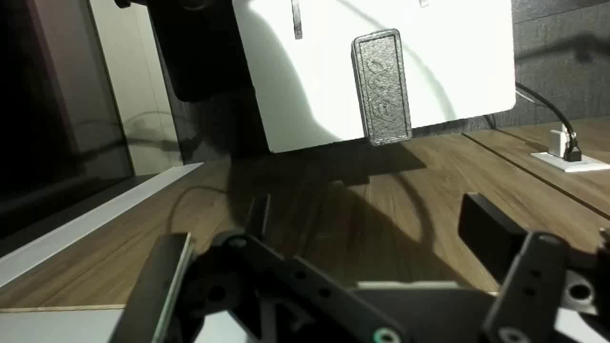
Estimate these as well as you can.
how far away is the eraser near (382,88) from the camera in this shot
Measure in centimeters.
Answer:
Its depth is about 41.8 cm.
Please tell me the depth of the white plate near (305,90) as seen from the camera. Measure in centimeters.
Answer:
It's roughly 43.5 cm from the lens.
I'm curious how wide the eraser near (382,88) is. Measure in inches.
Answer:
Just about 2.3 in.
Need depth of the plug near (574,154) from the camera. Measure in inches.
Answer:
I'd say 27.5 in.
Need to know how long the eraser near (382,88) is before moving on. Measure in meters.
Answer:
0.131 m, roughly.
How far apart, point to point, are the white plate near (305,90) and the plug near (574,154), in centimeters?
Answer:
Around 60.1 cm, point to point.
